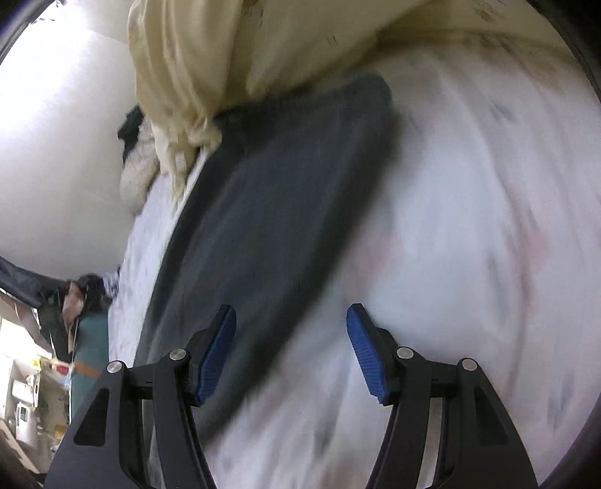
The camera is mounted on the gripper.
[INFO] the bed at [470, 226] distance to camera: 84 mm
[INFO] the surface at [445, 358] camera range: 76 mm
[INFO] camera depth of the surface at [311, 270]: 137 mm
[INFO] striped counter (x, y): Not visible
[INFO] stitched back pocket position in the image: Not found
